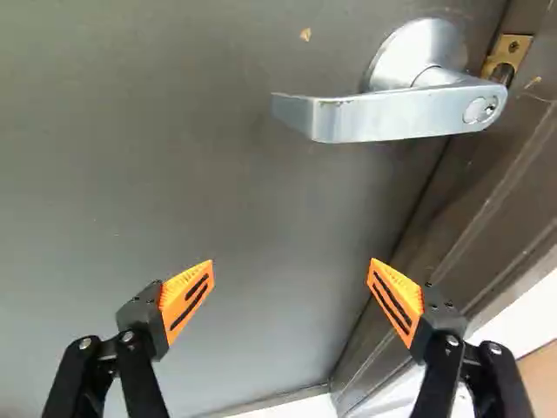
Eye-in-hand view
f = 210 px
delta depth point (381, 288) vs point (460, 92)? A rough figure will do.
4 centimeters

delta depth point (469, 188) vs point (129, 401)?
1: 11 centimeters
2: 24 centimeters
1

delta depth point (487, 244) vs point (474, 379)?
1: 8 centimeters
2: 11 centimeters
1

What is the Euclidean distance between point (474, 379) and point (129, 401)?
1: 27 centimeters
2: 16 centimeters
2

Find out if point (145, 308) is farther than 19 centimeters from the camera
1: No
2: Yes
1

